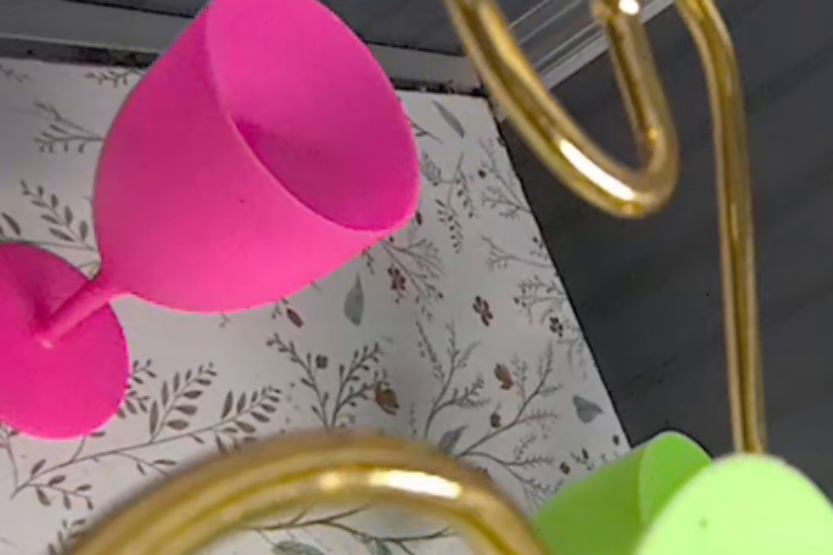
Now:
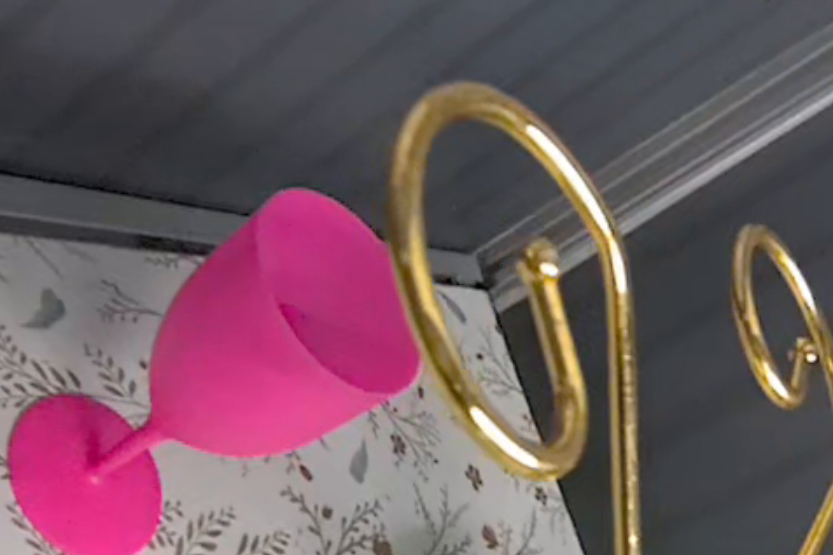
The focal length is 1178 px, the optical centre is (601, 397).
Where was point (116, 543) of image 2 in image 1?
[78, 414]
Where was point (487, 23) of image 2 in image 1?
out of view
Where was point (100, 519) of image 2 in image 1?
[57, 388]
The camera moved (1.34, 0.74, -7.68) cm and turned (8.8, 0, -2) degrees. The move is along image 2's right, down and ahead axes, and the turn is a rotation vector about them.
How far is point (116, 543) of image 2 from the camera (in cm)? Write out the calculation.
In image 1: (78, 414)
Lens distortion: small, but non-square pixels can throw off triangulation
Estimated depth: about 52.1 cm
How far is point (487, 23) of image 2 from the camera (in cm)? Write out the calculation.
In image 1: out of view, so can't triangulate
Estimated depth: about 63.9 cm
